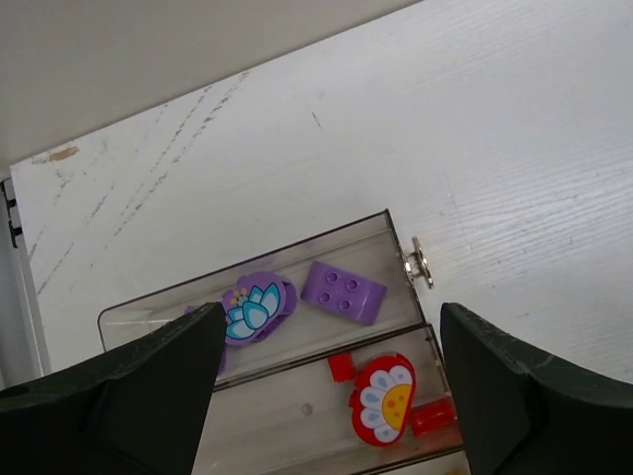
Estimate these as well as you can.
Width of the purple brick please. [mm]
34

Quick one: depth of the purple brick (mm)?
322

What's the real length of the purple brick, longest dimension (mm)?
62

